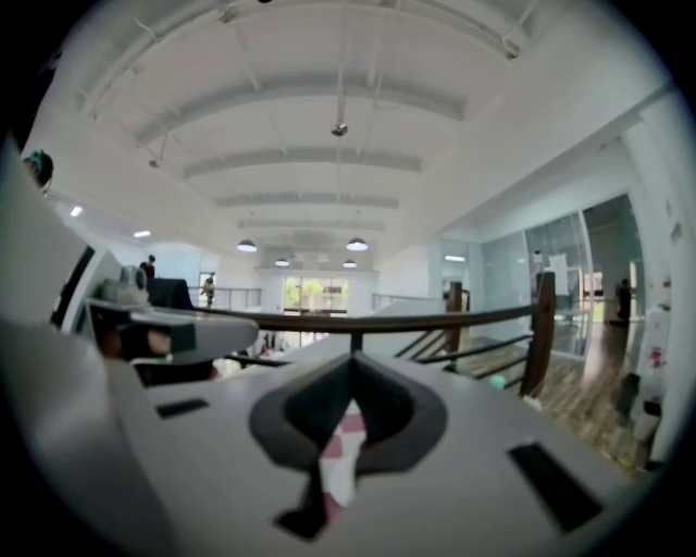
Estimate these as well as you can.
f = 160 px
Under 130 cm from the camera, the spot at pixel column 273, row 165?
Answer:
Nope.
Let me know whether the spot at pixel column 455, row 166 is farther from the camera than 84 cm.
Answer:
Yep.
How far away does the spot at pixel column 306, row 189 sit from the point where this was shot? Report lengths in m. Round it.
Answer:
The spot at pixel column 306, row 189 sits about 3.68 m away.
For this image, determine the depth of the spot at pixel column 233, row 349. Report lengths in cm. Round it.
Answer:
The camera is 10 cm from the spot at pixel column 233, row 349.
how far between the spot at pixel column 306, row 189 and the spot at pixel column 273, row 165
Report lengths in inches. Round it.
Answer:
My estimate is 40 in.
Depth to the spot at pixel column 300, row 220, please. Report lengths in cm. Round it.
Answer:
Close to 495 cm.
